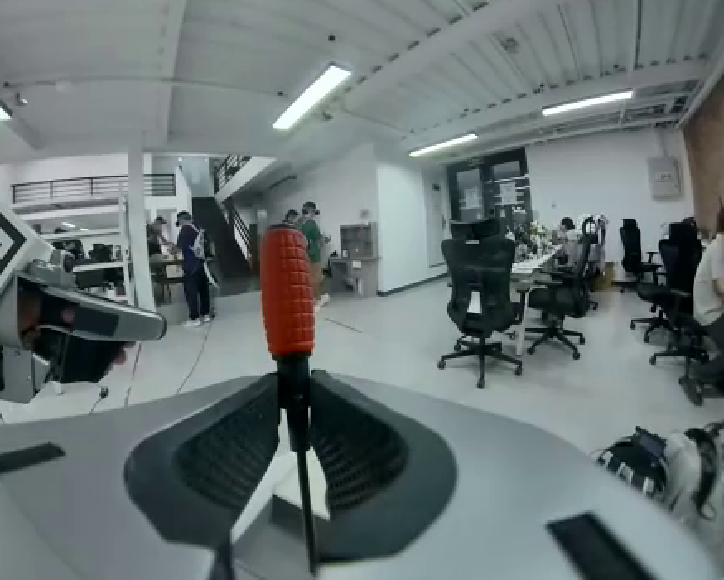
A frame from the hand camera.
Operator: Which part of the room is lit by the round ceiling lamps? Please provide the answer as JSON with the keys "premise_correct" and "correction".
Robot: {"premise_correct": false, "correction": "The visible ceiling lamps are long and straight, not round."}
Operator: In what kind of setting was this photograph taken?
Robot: An indoor office or workshop space.
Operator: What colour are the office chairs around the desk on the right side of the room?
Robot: The office chairs are black.
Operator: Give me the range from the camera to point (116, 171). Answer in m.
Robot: 4.12
